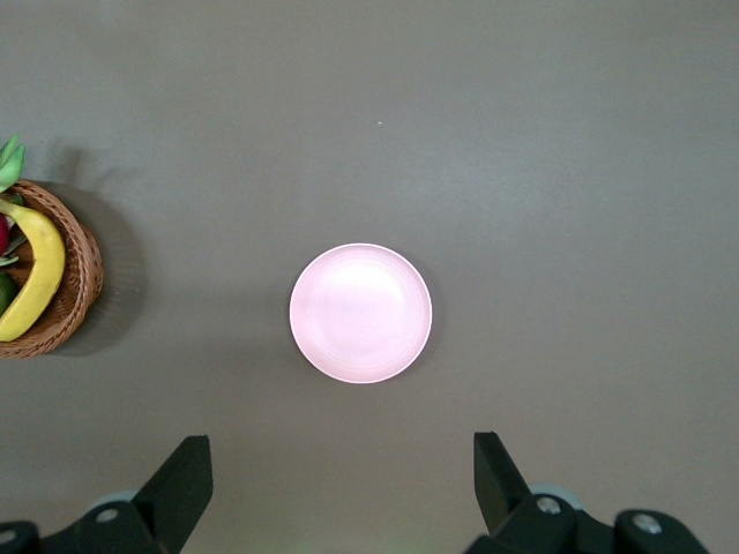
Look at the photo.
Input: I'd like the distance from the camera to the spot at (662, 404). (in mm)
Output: 631 millimeters
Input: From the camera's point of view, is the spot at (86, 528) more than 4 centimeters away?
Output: Yep
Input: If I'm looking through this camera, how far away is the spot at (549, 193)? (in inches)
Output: 24.0 inches
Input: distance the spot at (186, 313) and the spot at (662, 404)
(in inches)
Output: 27.4 inches
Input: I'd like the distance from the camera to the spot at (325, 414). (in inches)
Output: 25.8 inches
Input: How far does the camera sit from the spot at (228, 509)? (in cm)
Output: 67.8 centimeters
